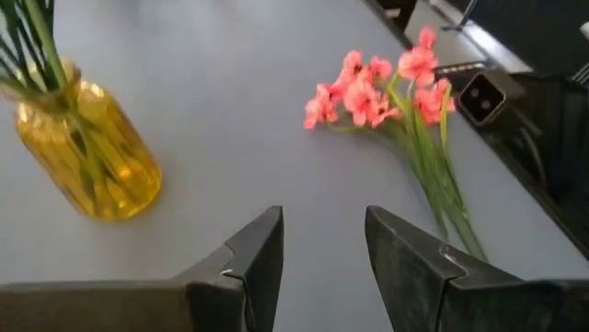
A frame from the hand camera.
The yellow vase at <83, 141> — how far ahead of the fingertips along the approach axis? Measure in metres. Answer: Around 0.072 m.
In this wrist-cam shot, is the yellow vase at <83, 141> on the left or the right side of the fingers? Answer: Left.
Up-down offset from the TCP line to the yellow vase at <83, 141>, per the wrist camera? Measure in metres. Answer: 0.011 m up.
